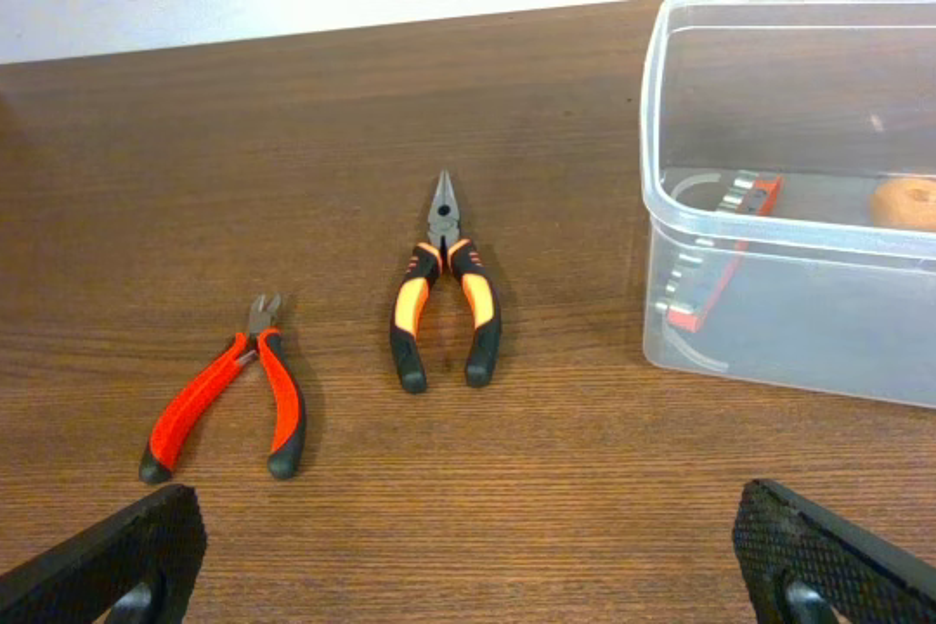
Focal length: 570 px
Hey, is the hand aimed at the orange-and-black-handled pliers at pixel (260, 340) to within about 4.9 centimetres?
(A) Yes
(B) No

(B)

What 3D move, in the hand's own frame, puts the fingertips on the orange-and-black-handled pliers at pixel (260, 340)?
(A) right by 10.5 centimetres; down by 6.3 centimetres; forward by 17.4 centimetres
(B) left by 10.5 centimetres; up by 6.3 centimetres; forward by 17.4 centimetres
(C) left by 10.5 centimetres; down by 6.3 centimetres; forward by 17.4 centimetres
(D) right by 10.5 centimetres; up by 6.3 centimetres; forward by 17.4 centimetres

(C)

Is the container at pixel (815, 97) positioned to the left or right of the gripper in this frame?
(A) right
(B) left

(A)

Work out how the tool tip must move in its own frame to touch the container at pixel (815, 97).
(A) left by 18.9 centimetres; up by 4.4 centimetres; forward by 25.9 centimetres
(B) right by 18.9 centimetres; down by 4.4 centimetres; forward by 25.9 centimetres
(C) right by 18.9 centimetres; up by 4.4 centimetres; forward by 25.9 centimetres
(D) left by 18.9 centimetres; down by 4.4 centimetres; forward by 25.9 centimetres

(C)

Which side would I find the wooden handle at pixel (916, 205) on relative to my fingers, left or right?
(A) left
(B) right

(B)

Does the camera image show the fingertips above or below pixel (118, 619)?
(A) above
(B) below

(A)

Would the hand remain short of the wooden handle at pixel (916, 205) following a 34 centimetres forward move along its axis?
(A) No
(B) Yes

(A)

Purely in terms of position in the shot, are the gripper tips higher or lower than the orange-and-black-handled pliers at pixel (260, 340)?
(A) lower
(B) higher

(A)

